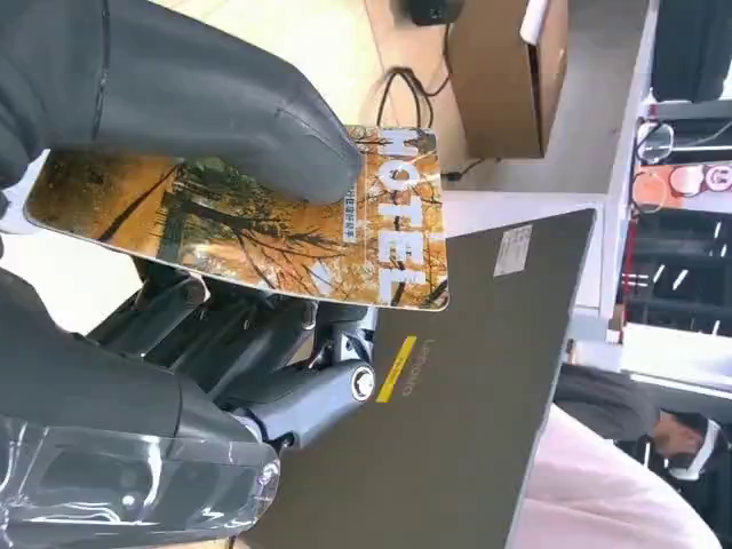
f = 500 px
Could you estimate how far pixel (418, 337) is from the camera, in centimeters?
Pixel (418, 337) sits about 45.2 cm away.

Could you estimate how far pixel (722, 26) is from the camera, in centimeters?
Pixel (722, 26) sits about 85.8 cm away.

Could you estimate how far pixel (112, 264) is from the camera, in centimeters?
Pixel (112, 264) sits about 29.1 cm away.

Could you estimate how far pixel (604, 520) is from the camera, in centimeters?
Pixel (604, 520) sits about 59.1 cm away.

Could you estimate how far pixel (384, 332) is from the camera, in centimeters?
Pixel (384, 332) sits about 48.5 cm away.

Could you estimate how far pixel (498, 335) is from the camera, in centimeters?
Pixel (498, 335) sits about 39.8 cm away.

